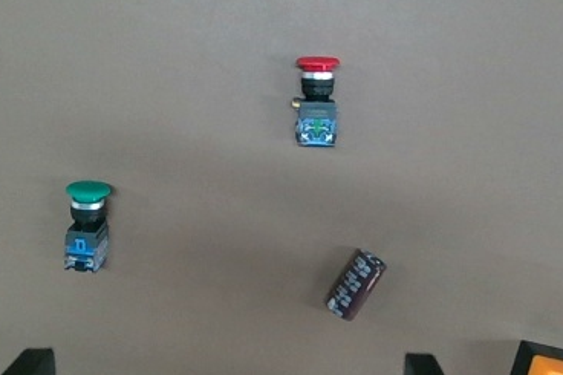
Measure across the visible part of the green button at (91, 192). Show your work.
Physical span ~ 3.8 cm
Endpoints: (66, 192), (110, 192)
Apparent span = 110 - 66 = 44 px
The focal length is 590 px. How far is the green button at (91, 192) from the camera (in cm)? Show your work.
Depth = focal length * physical span / apparent span = 590 * 3.8 / 44 = 51.0 cm
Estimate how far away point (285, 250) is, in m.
0.57
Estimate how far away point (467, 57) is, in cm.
54.0
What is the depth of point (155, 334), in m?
0.58
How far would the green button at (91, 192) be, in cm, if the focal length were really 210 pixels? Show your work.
Depth = focal length * physical span / apparent span = 210 * 3.8 / 44 = 18.1 cm
